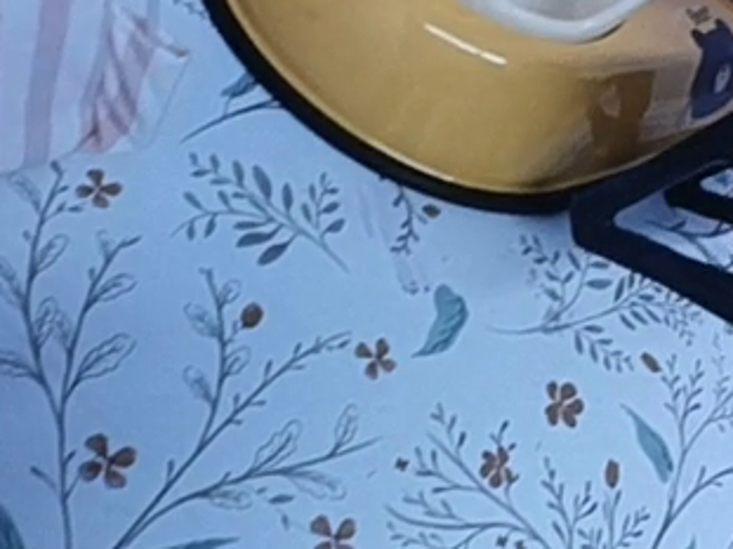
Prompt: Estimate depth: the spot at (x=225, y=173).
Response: 9.3 inches, roughly.

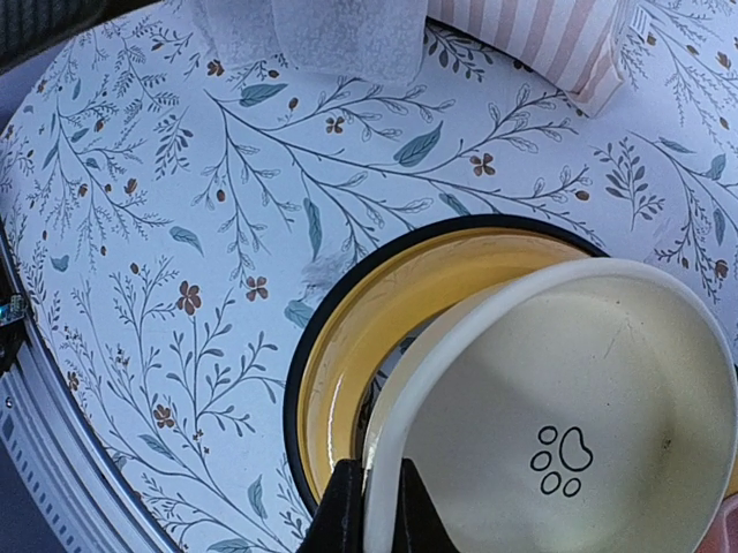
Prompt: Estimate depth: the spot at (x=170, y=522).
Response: 7.9 inches, roughly.

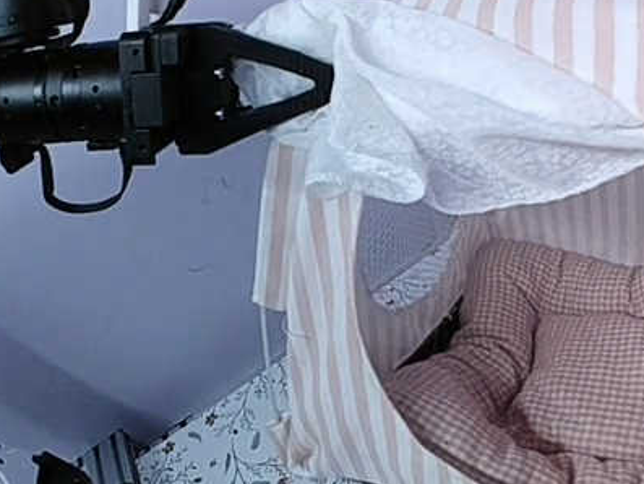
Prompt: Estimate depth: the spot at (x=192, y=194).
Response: 25.1 inches, roughly.

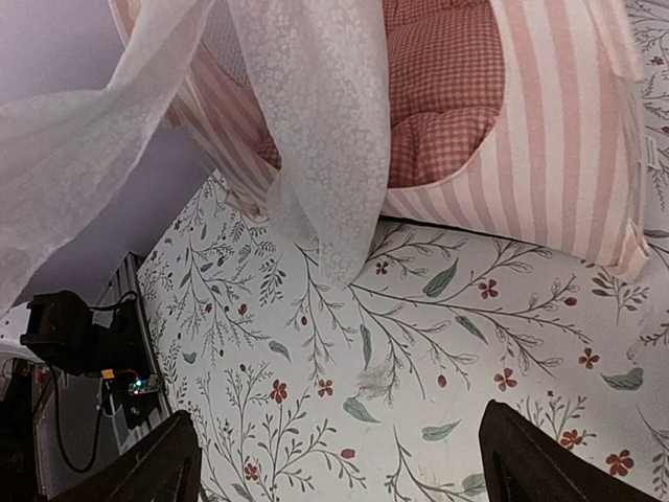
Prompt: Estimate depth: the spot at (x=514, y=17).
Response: 4.1 inches, roughly.

